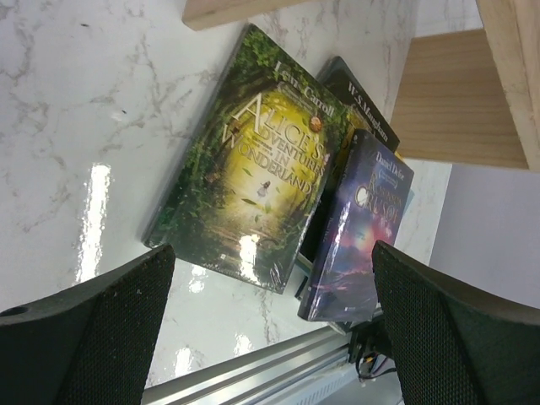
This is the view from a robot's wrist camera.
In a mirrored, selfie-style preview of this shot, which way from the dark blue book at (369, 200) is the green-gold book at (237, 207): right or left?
Right.

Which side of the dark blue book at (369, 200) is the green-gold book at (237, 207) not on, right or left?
Right.

